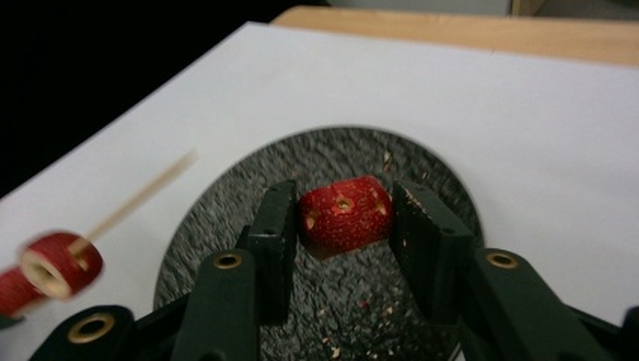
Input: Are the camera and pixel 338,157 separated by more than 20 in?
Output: No
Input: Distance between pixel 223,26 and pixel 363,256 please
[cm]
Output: About 69.8 cm
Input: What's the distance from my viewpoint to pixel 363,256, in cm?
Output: About 20.0 cm
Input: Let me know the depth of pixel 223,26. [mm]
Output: About 727 mm
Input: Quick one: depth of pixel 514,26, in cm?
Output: About 33.6 cm
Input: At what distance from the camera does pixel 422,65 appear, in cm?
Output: About 32.1 cm
